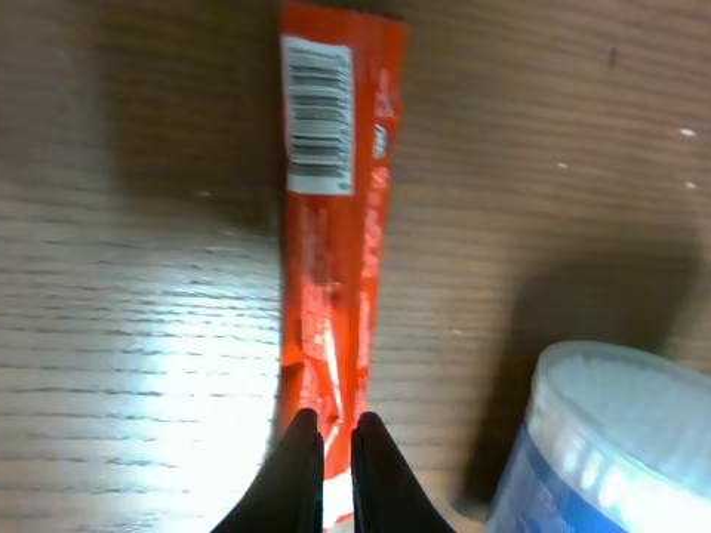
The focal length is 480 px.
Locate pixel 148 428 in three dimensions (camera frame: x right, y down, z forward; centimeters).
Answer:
(-5.9, 4.6, 13.4)

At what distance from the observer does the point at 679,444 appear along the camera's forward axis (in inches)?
4.61

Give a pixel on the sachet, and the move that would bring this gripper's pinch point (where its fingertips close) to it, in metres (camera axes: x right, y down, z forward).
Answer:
[335, 222], offset (-0.001, -0.044, 0.020)

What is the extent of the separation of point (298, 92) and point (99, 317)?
0.246 ft

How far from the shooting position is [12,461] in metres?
0.126

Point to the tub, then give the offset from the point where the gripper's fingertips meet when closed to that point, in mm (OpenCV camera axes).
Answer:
(633, 430), offset (72, 6, 24)

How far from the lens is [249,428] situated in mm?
143

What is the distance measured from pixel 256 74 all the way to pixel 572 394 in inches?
4.51

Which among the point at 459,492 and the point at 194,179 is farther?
the point at 459,492

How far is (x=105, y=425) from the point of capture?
0.130 m

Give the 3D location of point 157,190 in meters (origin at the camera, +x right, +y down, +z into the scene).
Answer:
(-0.048, -0.018, 0.114)

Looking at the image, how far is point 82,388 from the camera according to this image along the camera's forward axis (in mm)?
125

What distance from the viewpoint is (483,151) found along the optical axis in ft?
0.438

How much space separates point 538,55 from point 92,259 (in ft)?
0.413

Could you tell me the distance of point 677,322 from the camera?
0.178m

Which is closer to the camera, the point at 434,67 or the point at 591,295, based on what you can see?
the point at 434,67

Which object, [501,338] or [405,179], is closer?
[405,179]

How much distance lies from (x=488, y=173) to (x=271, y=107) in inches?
2.45

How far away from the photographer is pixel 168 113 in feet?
0.357
